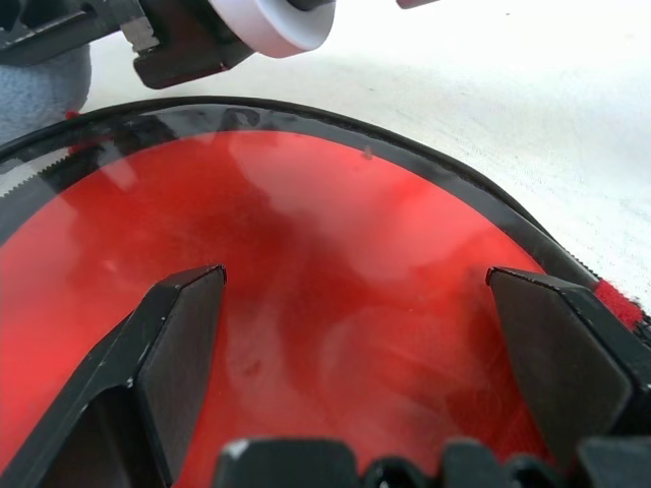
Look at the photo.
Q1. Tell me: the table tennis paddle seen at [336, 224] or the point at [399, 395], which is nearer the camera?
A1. The point at [399, 395], I think.

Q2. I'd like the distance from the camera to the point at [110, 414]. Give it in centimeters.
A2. Estimated at 5.6 cm.

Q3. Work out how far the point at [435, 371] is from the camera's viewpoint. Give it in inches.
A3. Somewhere near 3.8 in.

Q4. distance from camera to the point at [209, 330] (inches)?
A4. 3.8 in from the camera.

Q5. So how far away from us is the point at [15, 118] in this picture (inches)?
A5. 5.6 in or so.

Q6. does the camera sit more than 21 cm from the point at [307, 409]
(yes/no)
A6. No.

